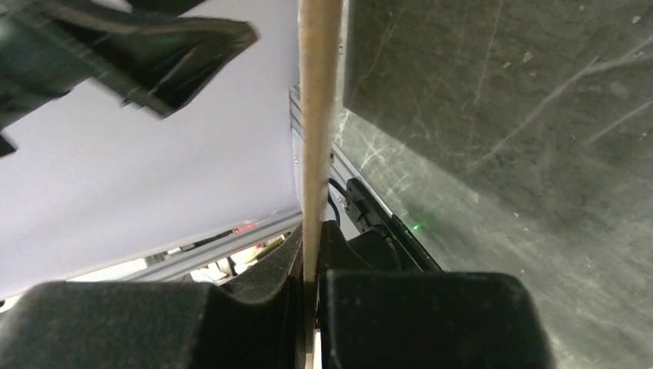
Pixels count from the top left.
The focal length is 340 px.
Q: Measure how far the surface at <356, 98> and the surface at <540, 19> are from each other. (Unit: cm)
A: About 21.2 cm, straight-line.
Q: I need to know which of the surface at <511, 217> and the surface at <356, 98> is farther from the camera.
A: The surface at <356, 98>, by depth.
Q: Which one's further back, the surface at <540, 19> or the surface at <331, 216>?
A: The surface at <331, 216>.
